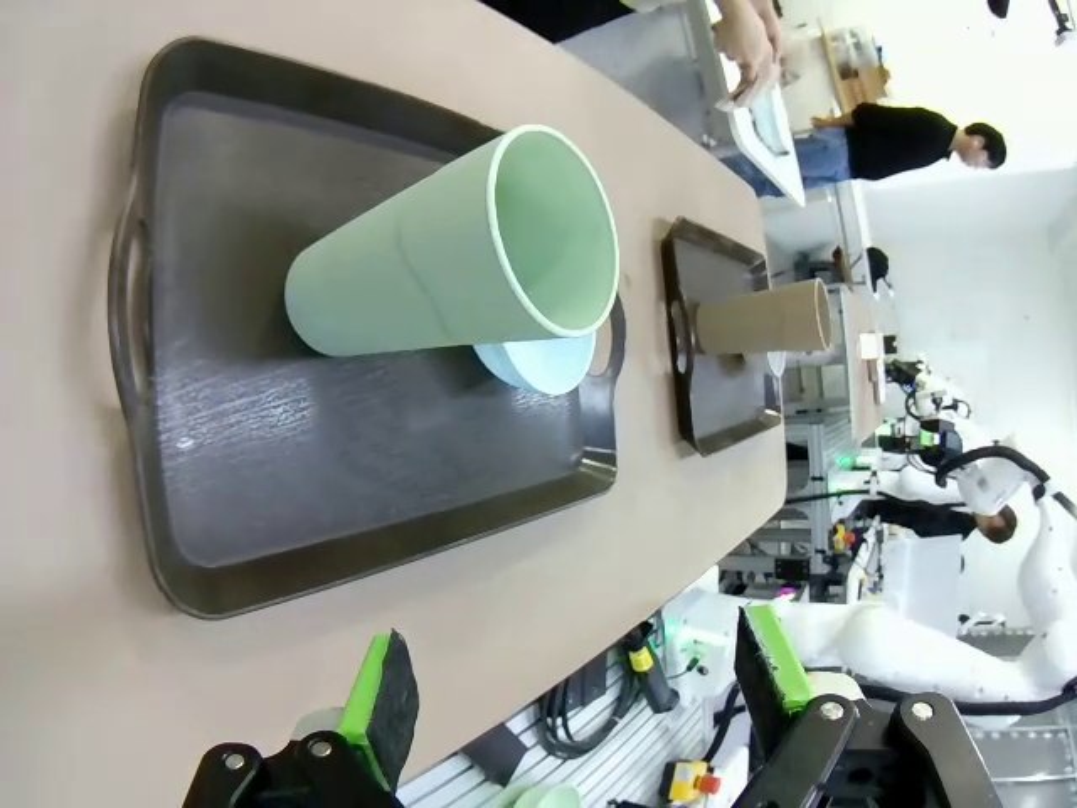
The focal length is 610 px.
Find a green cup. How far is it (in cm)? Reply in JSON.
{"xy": [453, 253], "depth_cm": 21.5}
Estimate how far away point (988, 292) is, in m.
4.088
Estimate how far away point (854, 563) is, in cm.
219.7
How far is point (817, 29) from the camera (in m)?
3.923
